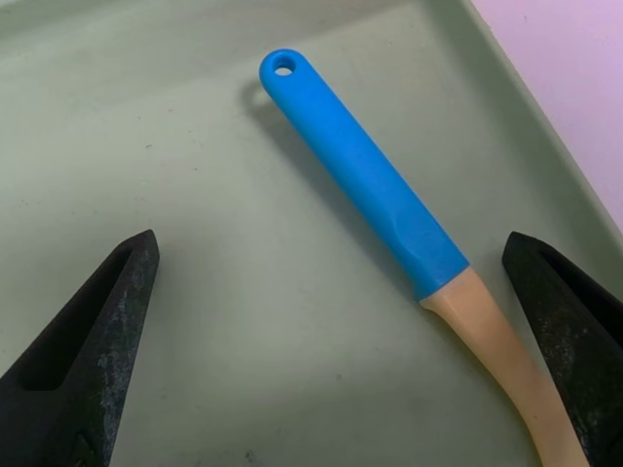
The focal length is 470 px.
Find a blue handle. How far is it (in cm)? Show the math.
Position in the image: (431, 258)
Endpoints: (276, 50), (445, 283)
Span in pixels = sqrt((445 - 276)^2 + (283 - 50)^2) = 288 px
Actual span: about 7.6 cm
Depth = focal length * actual span / span in pixels = 470 * 7.6 / 288 = 12.4 cm
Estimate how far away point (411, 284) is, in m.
0.130
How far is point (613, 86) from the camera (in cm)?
14.9
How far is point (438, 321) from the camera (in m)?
0.127
